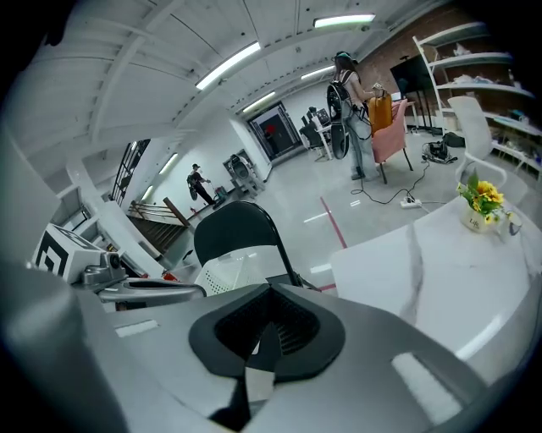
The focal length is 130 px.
Q: What's the range from the camera to the surface at 334,210?
A: 53.2 inches
Q: Estimate the camera's range to the surface at 259,177.
A: 157.5 inches
Q: Is the surface at 353,240 or is the surface at 181,162 the farther one from the camera?
A: the surface at 181,162
Q: Which is farther away in this picture, the surface at 371,210 or the surface at 219,279?
A: the surface at 371,210
Q: distance the surface at 371,210 and the surface at 262,280
A: 47.1 inches
